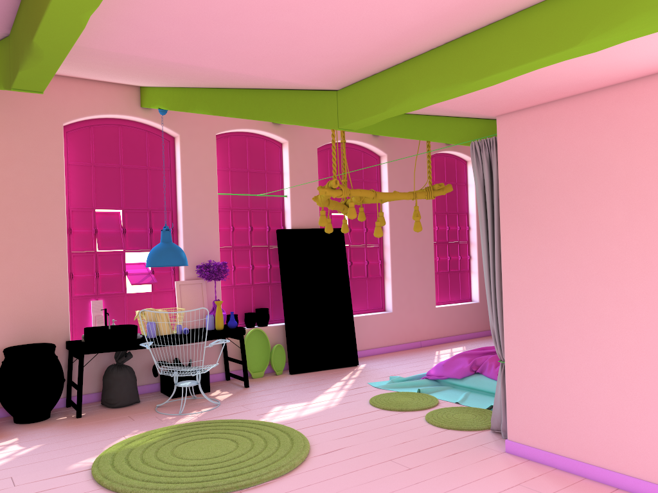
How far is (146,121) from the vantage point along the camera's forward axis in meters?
7.79

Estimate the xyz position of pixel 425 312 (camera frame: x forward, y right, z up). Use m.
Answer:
(10.63, 1.79, -1.12)

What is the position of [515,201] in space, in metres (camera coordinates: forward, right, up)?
(4.83, 1.58, 0.44)

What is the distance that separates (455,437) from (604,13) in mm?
4063

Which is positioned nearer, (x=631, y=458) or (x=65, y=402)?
(x=631, y=458)

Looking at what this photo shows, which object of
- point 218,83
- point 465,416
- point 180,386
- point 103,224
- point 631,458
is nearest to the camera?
point 631,458

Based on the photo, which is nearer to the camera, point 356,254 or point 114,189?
point 114,189

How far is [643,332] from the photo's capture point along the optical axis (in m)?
3.99

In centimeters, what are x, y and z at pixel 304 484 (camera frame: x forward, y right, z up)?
(442, -19, -180)

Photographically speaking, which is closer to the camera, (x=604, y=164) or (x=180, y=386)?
(x=604, y=164)

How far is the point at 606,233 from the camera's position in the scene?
4.18 meters

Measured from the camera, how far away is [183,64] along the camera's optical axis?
3.42 meters

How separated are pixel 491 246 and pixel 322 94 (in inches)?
82.1

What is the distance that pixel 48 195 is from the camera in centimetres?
701

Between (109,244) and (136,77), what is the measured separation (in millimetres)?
2821

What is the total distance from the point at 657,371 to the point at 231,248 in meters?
6.07

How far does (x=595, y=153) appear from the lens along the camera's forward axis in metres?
4.24

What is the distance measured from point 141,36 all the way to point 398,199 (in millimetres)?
3823

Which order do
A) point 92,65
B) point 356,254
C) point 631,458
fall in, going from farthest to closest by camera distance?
1. point 356,254
2. point 92,65
3. point 631,458

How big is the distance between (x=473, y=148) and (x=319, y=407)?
3.40 meters

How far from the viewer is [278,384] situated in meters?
7.86

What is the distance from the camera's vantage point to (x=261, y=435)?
5497 mm

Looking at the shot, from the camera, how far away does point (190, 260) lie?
8.03 m
